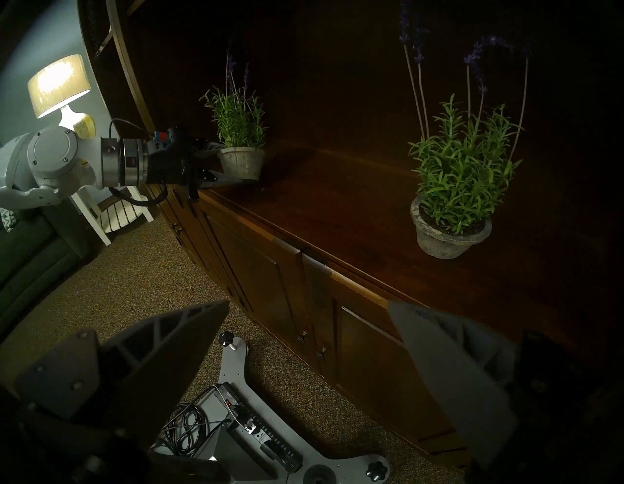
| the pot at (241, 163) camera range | 445 mm |
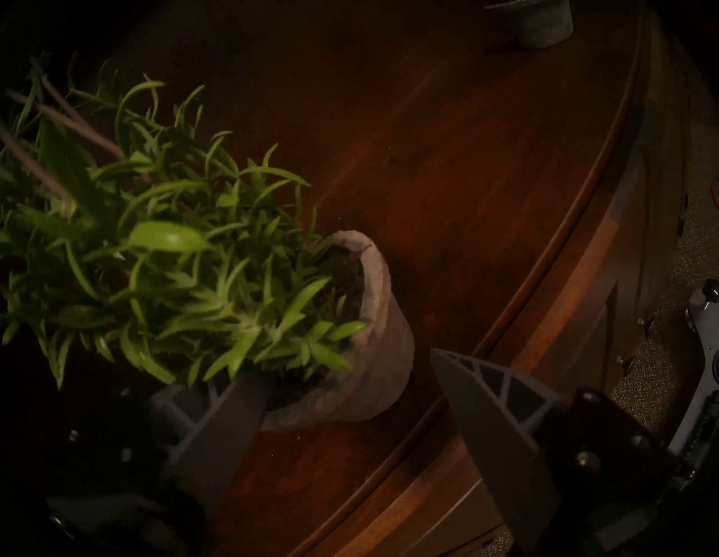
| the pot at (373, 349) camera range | 97 mm |
